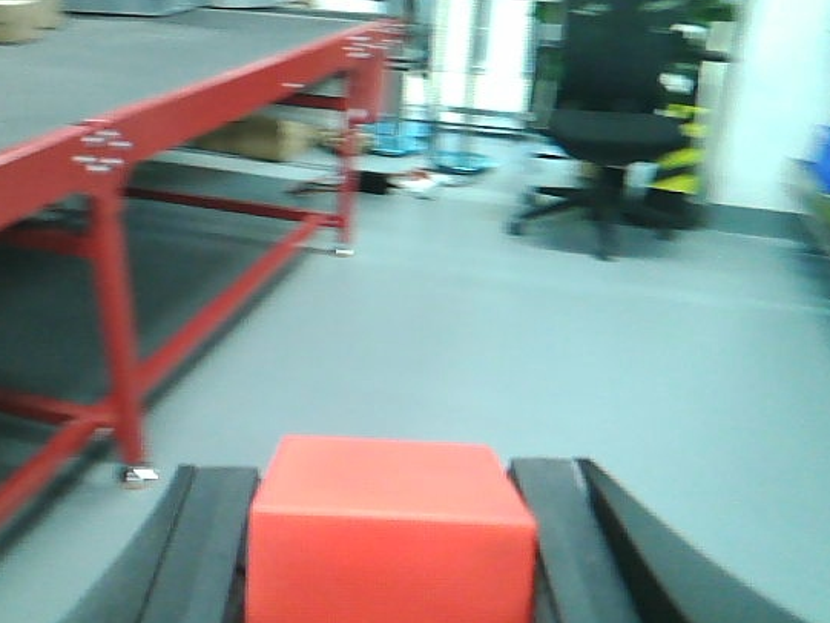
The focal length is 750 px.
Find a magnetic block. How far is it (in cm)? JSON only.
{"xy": [393, 547], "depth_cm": 9.0}
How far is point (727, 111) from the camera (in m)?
3.032
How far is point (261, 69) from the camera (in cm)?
190.0
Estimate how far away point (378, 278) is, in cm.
260.3
